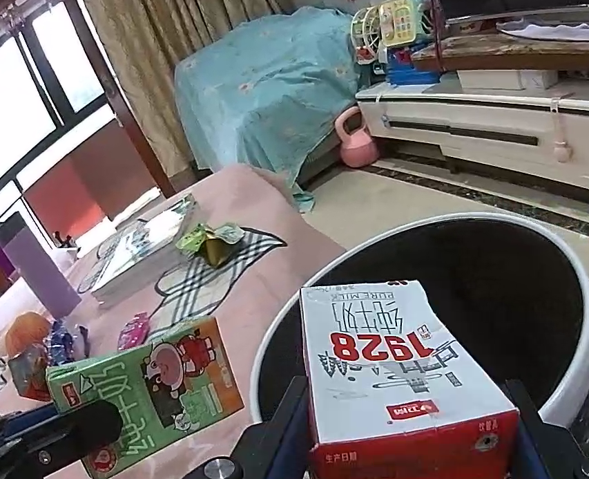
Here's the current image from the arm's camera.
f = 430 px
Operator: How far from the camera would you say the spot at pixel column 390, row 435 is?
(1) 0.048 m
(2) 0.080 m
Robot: (2)
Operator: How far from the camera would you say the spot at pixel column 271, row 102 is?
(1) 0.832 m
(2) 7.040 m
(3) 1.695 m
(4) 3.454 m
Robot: (3)
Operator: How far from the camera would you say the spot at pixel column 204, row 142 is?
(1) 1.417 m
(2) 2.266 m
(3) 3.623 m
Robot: (2)
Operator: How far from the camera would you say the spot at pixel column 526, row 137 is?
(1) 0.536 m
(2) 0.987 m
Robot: (2)
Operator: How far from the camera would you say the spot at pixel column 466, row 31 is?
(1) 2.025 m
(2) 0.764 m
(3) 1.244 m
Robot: (3)
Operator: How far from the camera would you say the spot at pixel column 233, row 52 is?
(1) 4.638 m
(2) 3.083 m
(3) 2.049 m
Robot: (3)
